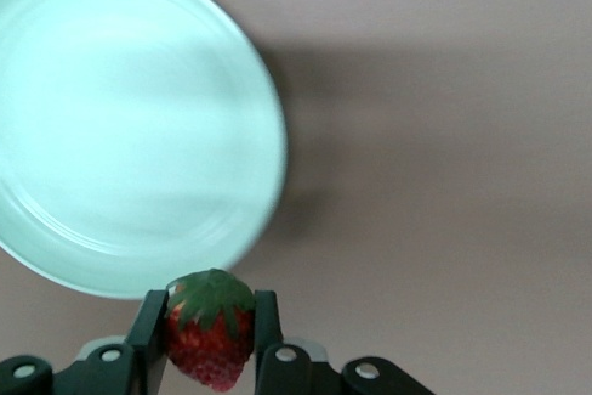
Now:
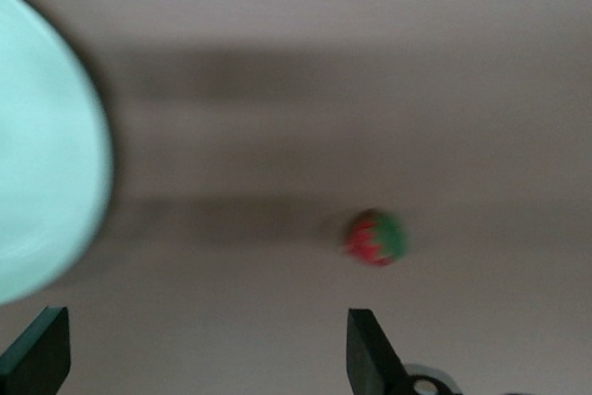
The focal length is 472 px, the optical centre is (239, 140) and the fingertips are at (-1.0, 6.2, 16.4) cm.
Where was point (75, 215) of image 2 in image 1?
[251, 209]
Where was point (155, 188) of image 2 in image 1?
[316, 185]
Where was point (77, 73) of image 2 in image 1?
[259, 72]
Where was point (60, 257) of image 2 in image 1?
[232, 249]
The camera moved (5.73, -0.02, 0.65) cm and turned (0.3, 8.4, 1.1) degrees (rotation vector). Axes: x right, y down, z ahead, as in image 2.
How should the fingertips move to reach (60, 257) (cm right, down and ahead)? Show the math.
Same point in image 1: (232, 249)
Lens distortion: small
Without the rotation = (232, 249) rotated by (-0.3, -8.4, -1.1) degrees = (164, 254)
Parallax in x = 164 - 60 = 104 px
Pixels from centre = 164 - 239 = -75 px
Depth = (focal length · move right - pixels from centre · move ahead) / parallax = (472 · 5.73 - (-75) · 0.65) / 104 = (2704.56 - (-48.75)) / 104 = 2753.31 / 104 = 26.5 cm
Right of the camera = (x - centre x) · depth / focal length = (60 - 239) · 26.5 / 472 = -10.0 cm
Down from the camera = (y - centre y) · depth / focal length = (257 - 140) · 26.5 / 472 = 6.6 cm
From the fingertips = (right, down, depth) - fingertips = (-10.0, 6.6, 26.5) - (-1.0, 6.2, 16.4) = (-9.0, 0.4, 10.1) cm
Between the fingers? no
